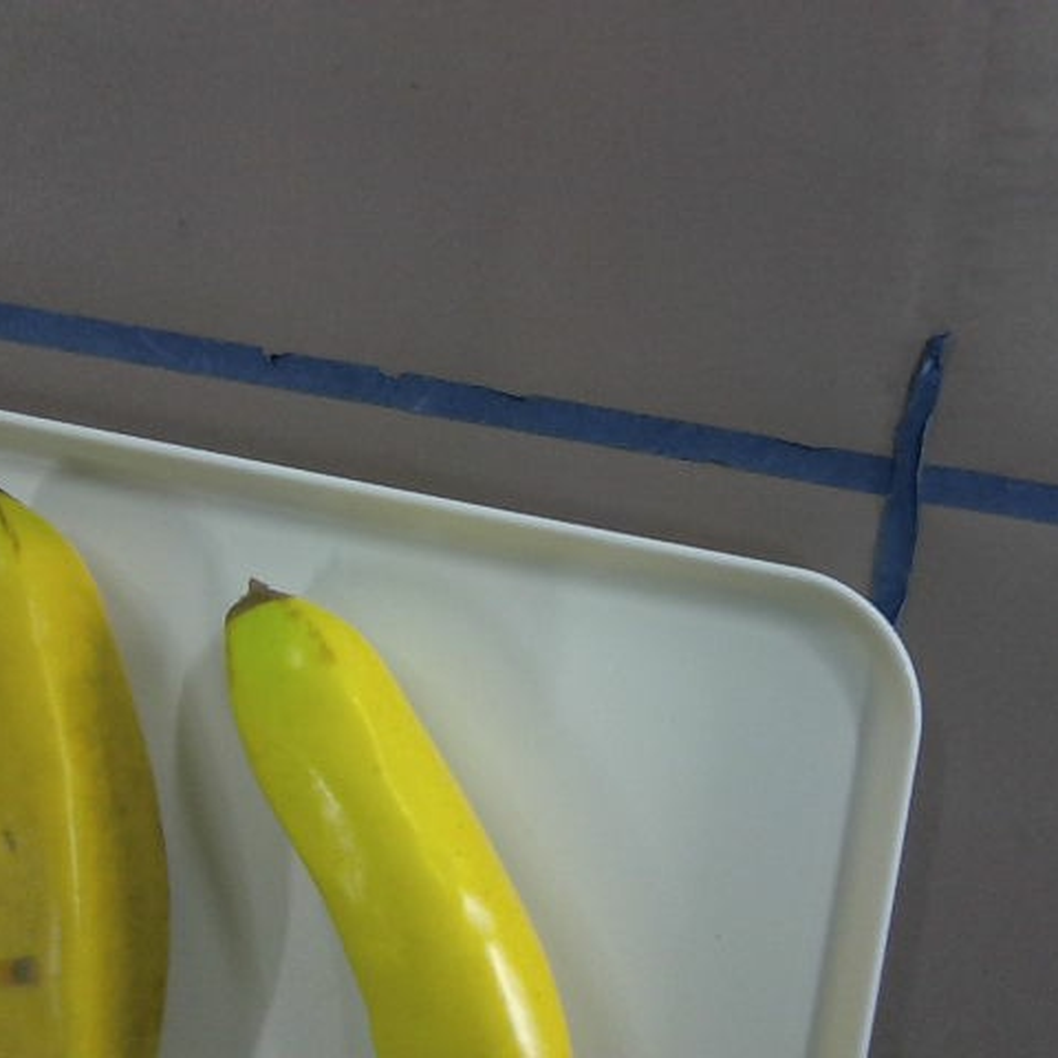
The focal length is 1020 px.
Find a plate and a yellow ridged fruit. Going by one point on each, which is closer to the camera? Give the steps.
Plate: pixel (675, 728), depth ≈ 24.6 cm
Yellow ridged fruit: pixel (439, 942), depth ≈ 19.8 cm
Compare the depths: 19.8 < 24.6
Answer: yellow ridged fruit
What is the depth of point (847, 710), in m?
0.245
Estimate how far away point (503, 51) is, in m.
0.268
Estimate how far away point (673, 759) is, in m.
0.245
